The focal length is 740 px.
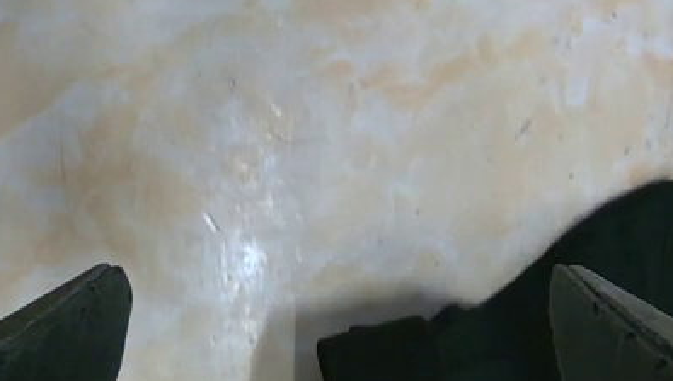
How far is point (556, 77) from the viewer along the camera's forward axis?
0.957 feet

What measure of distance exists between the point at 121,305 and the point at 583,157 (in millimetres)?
218

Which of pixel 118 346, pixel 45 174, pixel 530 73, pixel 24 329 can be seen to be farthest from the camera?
pixel 530 73

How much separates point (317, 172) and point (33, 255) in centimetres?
9.2

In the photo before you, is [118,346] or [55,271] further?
[55,271]

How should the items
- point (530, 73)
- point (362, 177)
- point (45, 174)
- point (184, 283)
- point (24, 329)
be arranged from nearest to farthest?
point (24, 329) → point (45, 174) → point (184, 283) → point (362, 177) → point (530, 73)

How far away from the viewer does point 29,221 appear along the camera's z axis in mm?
204

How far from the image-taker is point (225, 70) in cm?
22.5

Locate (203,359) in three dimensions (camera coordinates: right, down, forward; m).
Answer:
(-0.042, 0.054, 0.235)

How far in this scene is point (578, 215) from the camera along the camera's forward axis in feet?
1.011

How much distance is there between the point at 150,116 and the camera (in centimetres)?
21.6

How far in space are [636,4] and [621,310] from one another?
0.232m

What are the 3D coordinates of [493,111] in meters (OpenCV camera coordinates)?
(0.059, -0.030, 0.278)

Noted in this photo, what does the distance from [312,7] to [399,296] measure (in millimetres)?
107

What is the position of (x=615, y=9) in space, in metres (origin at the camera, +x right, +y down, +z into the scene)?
(0.116, -0.075, 0.303)

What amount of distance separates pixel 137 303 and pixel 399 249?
0.310ft

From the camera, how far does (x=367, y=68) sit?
24.9cm

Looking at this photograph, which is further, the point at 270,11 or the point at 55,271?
the point at 270,11

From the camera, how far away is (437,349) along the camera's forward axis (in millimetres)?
248

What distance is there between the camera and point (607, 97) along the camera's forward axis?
0.307 metres

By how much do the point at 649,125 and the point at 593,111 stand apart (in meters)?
0.037

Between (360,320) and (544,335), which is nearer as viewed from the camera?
(360,320)

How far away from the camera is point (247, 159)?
0.763 ft
